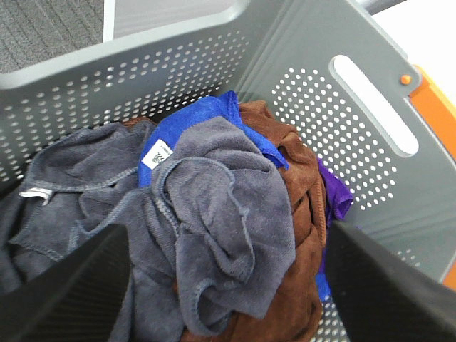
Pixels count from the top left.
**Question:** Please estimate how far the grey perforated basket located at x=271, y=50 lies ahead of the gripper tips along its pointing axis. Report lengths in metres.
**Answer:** 0.284m

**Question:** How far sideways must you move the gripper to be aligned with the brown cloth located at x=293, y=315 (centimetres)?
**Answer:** right by 5.5cm

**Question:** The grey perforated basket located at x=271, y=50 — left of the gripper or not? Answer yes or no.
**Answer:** no

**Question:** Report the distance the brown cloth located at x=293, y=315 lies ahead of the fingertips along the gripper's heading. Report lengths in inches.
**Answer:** 4.5in

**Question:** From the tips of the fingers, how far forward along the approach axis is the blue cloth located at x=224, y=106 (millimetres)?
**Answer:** 248mm

